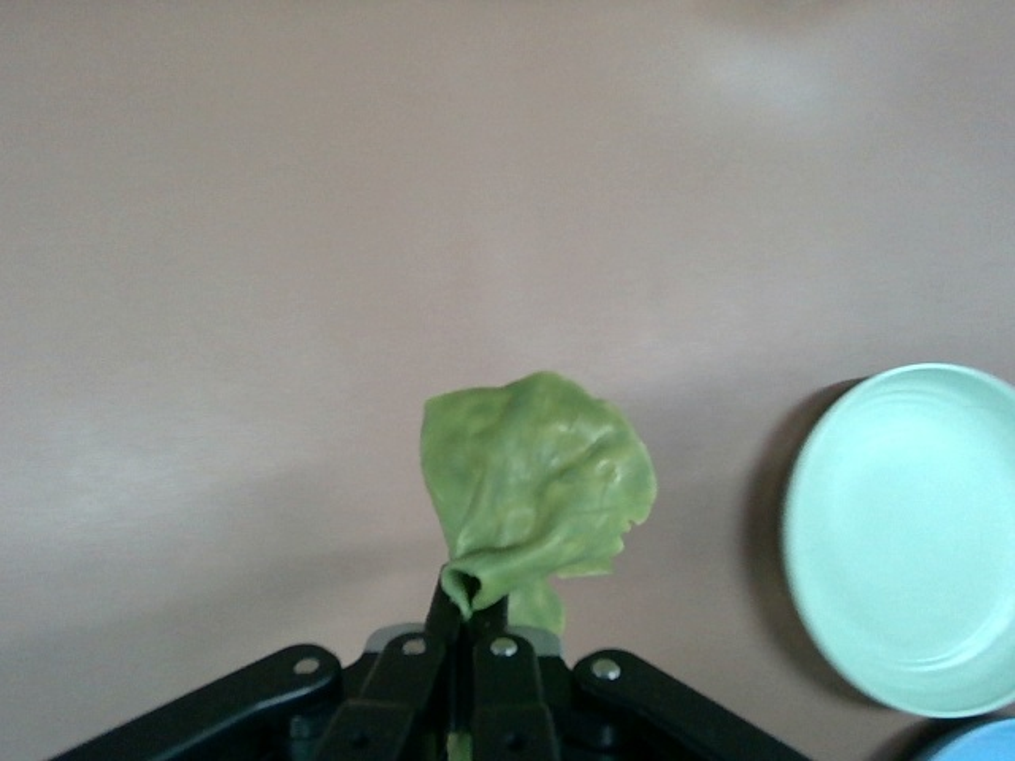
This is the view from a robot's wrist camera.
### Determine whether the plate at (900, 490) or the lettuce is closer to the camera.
the lettuce

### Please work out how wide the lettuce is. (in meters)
0.05 meters

